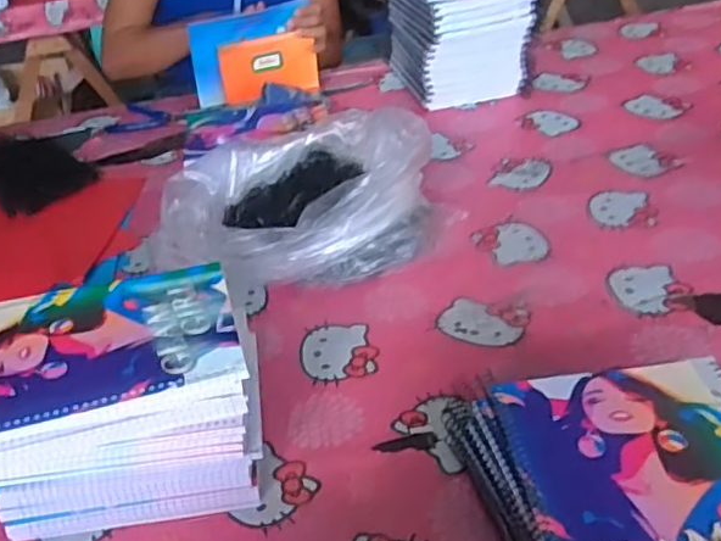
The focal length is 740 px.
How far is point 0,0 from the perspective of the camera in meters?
2.04

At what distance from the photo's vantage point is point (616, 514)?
464 mm

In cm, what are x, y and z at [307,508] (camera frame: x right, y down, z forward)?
(-4.2, 18.6, 57.6)

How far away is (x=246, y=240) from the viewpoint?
776 millimetres

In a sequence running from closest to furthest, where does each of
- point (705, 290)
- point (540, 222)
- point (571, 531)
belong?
point (571, 531), point (705, 290), point (540, 222)

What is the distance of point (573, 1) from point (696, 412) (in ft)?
8.19

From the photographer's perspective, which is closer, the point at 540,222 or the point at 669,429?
the point at 669,429

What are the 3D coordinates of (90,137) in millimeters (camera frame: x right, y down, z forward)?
(-446, -221, 1190)

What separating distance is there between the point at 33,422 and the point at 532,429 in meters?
0.34

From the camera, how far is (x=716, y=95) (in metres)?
1.15

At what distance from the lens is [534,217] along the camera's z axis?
0.91 metres

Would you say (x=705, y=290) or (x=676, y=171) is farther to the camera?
(x=676, y=171)

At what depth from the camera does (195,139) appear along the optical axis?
1.00 metres

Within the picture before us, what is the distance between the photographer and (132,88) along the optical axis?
2.42 meters

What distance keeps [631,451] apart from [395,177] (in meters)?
0.39

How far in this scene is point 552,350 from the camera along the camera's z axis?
70.3cm

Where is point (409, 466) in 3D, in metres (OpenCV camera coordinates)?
(0.039, 0.158, 0.603)

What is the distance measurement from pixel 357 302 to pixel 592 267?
25.9 centimetres

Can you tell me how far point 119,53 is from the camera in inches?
53.84

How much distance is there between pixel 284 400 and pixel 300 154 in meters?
0.36

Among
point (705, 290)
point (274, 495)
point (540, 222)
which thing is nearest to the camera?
point (274, 495)

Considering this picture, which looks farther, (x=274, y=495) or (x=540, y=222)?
(x=540, y=222)

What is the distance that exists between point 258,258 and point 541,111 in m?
0.57
